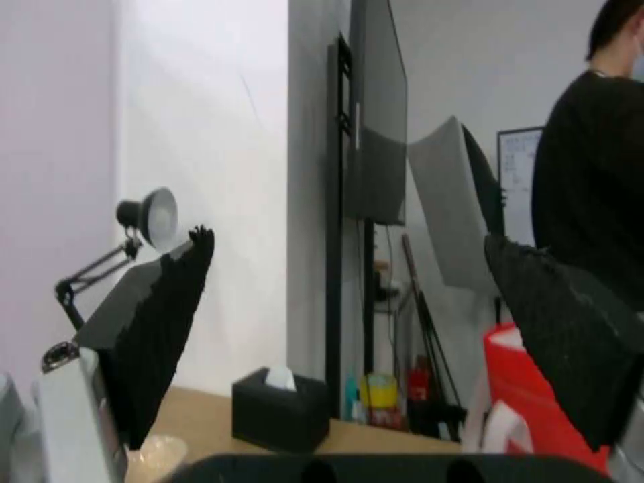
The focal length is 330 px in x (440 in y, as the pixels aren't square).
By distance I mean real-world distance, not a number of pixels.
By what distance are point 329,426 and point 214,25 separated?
0.918m

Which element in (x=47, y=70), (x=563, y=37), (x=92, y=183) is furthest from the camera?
(x=563, y=37)

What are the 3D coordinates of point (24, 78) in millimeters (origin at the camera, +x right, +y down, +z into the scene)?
(-834, -337, 905)

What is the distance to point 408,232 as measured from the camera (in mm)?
2927

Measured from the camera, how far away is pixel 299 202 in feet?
3.141

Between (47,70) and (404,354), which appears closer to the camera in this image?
(47,70)

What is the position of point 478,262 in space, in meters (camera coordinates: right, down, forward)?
(0.806, 0.087, 1.704)

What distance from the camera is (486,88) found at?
8.454 feet

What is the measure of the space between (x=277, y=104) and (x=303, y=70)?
13.4cm

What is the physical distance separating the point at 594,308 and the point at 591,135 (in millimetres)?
1091

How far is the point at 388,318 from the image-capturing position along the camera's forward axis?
189.1 centimetres

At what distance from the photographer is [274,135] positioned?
0.912 metres

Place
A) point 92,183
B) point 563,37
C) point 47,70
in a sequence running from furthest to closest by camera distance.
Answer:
point 563,37 → point 92,183 → point 47,70

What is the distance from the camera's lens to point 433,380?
2.610 m

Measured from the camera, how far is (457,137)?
153.1 cm

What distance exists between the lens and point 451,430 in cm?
215.6

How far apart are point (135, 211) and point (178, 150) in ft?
0.811

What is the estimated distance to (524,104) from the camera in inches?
96.58

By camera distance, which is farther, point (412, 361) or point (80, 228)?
point (412, 361)

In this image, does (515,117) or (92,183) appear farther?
(515,117)

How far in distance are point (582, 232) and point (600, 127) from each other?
0.722ft

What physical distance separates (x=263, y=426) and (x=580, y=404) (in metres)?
0.705

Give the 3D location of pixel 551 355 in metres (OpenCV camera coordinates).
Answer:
(0.065, 0.025, 0.094)
